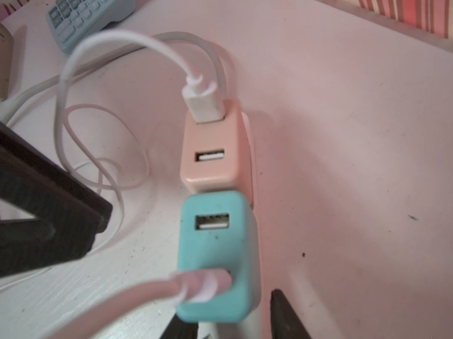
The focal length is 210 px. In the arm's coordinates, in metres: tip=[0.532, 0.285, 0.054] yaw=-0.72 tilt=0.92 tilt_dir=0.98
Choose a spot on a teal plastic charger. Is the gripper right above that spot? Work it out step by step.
Teal plastic charger: at (216, 254)
Spot straight below the gripper: (238, 301)
Offset right in the picture ≈ -0.004 m
Offset up in the picture ≈ 0.015 m
Picture right, in the arm's axes = (cos(yaw), sin(yaw)) = (cos(-0.72), sin(-0.72)) = (0.752, -0.659)
Picture up, in the arm's axes = (-sin(yaw), cos(yaw)) = (0.659, 0.752)
Move = offset right × picture right + offset up × picture up = -0.004 × (0.752, -0.659) + 0.015 × (0.659, 0.752) = (0.007, 0.014) m
Goal = tip + move = (0.532, 0.285) + (0.007, 0.014) = (0.539, 0.299) m
Length of the move = √(0.007² + 0.014²) = 0.016 m
Lined up (within 0.02 m)? 0.016 < 0.02, so yes
